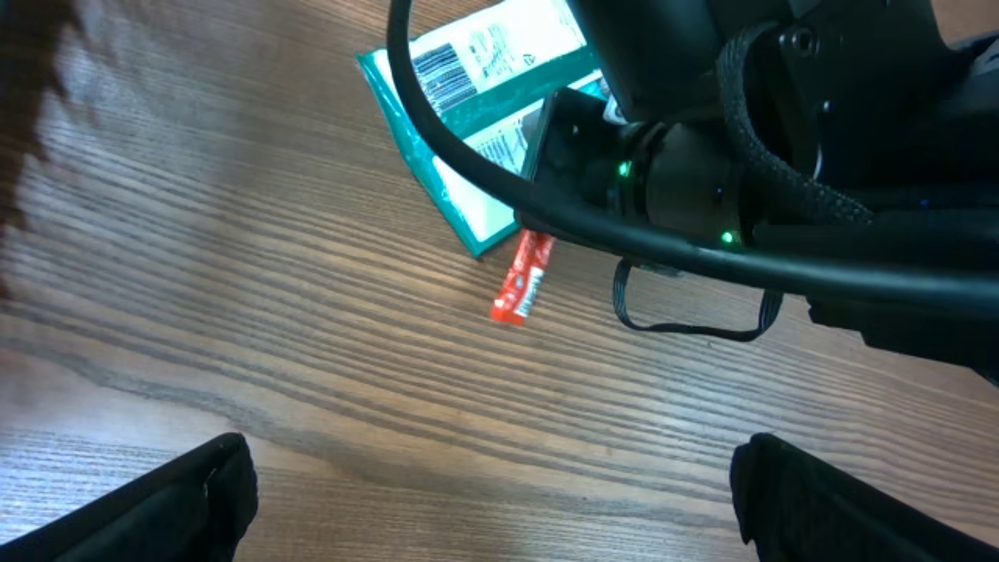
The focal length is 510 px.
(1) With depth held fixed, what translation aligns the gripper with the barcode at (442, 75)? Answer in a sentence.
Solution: Lining the jaws up with the barcode at (442, 75) requires a translation of 4 cm to the left and 5 cm up.
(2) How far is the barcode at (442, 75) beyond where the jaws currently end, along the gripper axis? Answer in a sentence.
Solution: Depth-wise, along the approach, the barcode at (442, 75) lies in front of the fingers by 26 cm.
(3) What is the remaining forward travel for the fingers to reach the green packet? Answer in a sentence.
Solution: Looking down the gripper's axis, the fingertips are behind the green packet by 28 cm.
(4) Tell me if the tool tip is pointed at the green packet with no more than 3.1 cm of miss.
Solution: No.
